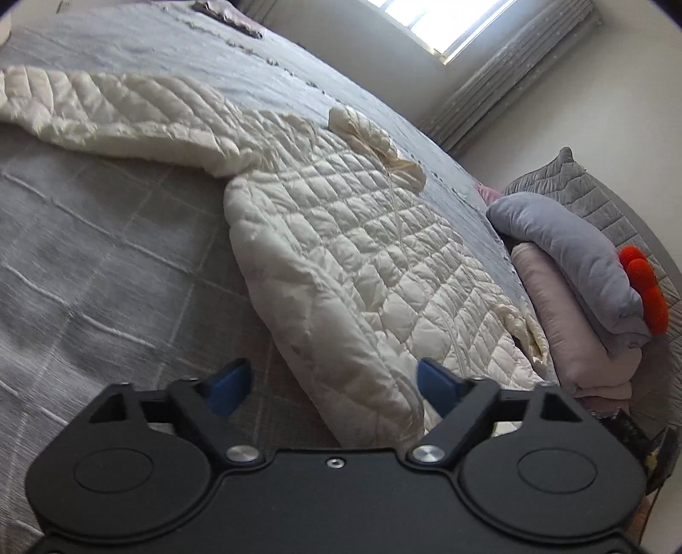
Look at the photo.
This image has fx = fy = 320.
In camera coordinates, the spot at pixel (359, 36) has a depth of 183.6 centimeters.
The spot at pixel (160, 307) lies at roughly 18.4 centimeters from the camera.
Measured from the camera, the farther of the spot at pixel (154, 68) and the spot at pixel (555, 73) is the spot at pixel (555, 73).
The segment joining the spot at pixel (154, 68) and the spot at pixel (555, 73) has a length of 296.4 centimeters.
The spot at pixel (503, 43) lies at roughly 169.9 centimeters from the camera.
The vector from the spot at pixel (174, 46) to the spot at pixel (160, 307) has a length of 57.9 centimeters.
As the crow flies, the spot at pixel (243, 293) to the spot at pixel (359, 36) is 251.0 centimeters.
